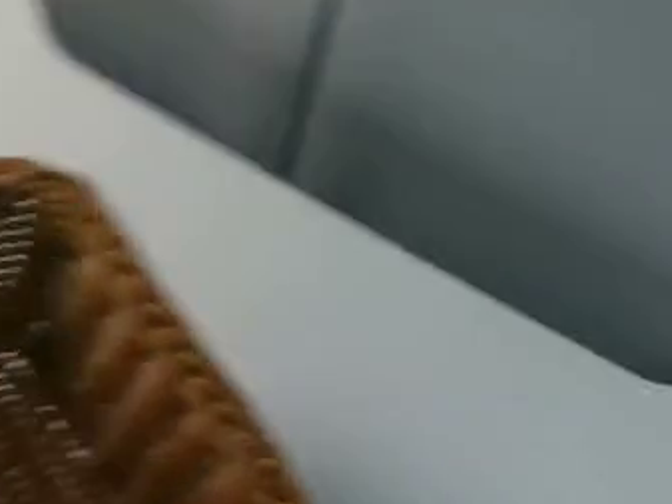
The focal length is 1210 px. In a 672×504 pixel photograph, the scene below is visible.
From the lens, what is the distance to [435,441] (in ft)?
1.71

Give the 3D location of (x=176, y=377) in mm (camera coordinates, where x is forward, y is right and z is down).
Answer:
(422, -55, 43)

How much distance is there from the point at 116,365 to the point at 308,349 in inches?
4.16

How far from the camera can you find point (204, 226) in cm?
55.6

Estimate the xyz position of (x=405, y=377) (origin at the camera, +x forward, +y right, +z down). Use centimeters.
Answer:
(53.3, 3.1, 5.6)

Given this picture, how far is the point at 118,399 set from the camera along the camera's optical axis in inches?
18.13

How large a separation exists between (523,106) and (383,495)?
0.20 metres

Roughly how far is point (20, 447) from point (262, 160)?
0.29 meters

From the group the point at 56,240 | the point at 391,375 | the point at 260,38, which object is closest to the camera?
the point at 56,240

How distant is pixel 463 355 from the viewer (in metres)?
0.54

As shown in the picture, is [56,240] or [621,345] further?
[621,345]

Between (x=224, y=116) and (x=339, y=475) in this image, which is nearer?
(x=339, y=475)

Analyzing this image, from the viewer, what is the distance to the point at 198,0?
66.0 cm

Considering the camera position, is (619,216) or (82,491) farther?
(619,216)

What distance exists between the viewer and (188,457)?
434 mm

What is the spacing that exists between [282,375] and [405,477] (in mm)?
69

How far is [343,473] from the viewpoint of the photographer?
506mm

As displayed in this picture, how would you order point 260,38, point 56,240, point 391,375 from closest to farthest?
point 56,240 < point 391,375 < point 260,38

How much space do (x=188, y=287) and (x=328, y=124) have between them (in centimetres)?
16.9

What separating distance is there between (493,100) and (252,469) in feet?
0.86

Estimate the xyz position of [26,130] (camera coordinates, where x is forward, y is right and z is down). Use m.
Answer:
(0.566, -0.138, -0.054)

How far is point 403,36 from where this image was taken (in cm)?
59.7

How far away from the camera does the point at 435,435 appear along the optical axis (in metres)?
0.52
